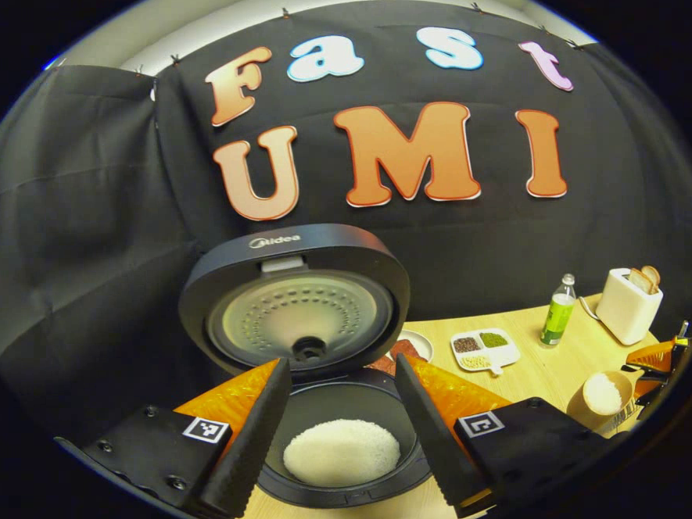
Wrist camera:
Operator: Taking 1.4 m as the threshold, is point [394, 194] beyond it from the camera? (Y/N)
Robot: N
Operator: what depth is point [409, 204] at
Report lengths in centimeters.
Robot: 62.0 cm
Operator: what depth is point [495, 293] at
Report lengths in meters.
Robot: 0.645 m
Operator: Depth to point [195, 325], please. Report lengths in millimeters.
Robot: 205 mm
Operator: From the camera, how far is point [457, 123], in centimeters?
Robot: 49.5 cm
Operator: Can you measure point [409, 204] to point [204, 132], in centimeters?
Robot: 76.2 cm
